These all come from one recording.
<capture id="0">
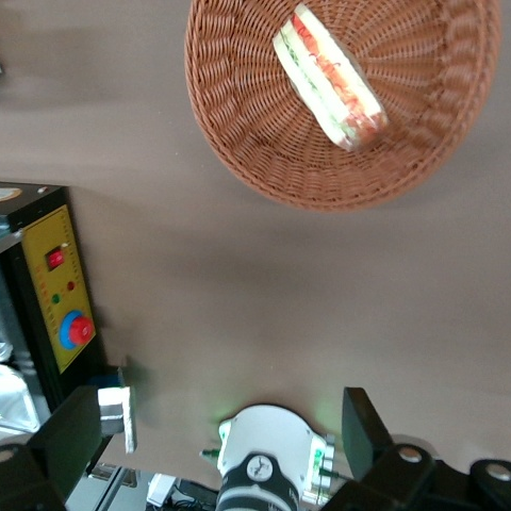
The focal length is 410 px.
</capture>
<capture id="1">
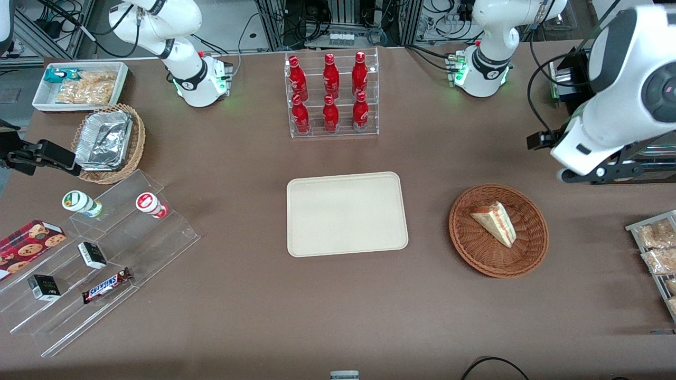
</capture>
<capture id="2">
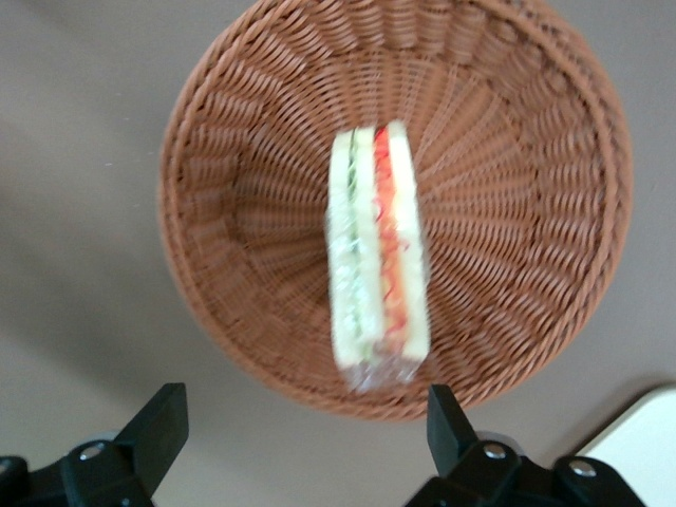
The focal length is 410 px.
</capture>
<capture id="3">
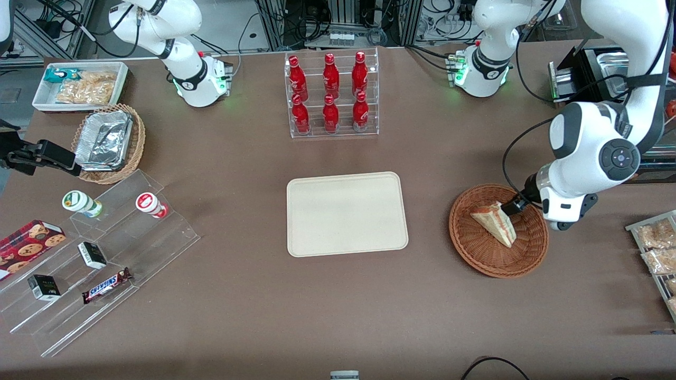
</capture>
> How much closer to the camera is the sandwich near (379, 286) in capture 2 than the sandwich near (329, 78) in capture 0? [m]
0.150 m
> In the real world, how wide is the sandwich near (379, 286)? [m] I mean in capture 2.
0.053 m
